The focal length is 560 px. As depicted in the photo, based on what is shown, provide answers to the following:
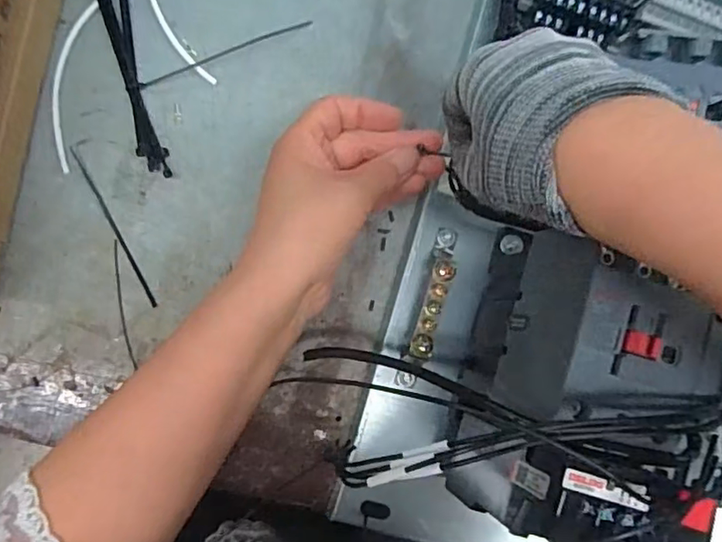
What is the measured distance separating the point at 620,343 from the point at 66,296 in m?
0.31

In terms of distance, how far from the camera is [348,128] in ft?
1.14

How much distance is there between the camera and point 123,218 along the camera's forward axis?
34.1 cm

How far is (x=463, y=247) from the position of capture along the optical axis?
1.240ft

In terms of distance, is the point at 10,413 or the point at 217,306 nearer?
the point at 217,306

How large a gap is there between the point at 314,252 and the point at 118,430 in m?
0.13

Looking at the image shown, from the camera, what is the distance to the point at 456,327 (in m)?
0.38

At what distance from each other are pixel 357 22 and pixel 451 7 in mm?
67

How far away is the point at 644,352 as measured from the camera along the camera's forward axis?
27.3cm

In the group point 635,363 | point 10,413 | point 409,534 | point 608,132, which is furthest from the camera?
point 409,534

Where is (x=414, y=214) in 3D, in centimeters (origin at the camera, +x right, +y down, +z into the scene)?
(3.4, -3.7, 38.6)

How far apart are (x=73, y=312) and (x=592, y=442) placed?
29.4 cm

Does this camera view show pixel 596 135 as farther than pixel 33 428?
No

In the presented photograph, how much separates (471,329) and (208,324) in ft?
0.59

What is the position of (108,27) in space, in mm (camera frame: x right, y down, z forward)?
(-161, -154, 346)

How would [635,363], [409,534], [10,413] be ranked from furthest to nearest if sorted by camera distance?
[409,534]
[10,413]
[635,363]

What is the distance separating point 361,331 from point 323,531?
14.0 cm

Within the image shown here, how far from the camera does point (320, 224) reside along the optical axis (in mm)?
291

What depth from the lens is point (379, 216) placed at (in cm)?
38.2

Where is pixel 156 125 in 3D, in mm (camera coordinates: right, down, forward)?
(-132, -93, 350)

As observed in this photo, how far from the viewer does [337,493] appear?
35.3cm

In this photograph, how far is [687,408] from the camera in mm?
278
